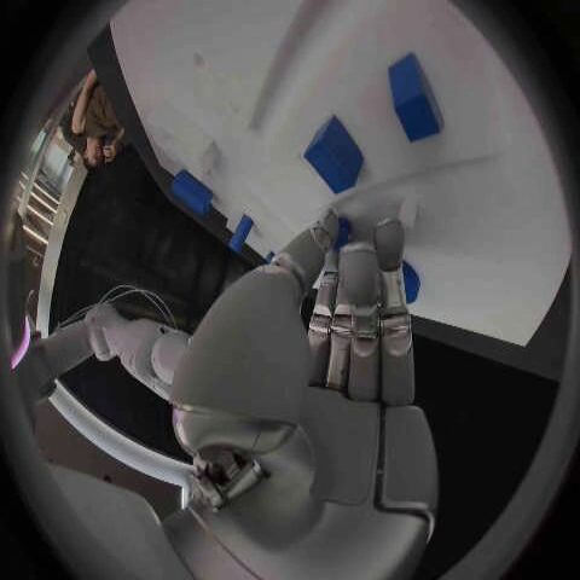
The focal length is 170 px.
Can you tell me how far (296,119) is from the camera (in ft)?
0.20

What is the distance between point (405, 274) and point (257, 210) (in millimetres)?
146

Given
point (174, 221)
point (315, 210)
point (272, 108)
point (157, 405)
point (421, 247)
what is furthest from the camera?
point (157, 405)

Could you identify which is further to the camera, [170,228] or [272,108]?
[170,228]

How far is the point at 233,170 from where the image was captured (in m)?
0.13

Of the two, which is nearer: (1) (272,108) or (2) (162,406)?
(1) (272,108)

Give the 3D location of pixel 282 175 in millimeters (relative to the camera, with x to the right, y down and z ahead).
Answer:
(-8, -66, 107)

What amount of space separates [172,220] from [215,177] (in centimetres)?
58.5

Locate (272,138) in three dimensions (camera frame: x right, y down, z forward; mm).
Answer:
(-12, -72, 81)

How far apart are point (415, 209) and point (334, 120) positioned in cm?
5.2

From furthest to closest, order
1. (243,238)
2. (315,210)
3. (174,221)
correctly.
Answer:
(174,221)
(243,238)
(315,210)

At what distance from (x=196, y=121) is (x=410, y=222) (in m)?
0.16

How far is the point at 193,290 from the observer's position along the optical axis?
0.76 meters

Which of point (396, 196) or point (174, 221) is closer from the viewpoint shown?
point (396, 196)

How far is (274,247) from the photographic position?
226mm

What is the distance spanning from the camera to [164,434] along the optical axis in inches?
40.30

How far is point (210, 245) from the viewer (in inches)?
29.38

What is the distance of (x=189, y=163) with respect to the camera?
11.1 centimetres

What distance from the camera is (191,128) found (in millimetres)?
94

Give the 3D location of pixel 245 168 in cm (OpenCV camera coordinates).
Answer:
(-4.0, -8.2, 12.0)

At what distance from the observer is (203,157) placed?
10.9 centimetres

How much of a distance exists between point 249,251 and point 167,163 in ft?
1.05

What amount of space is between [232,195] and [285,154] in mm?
117
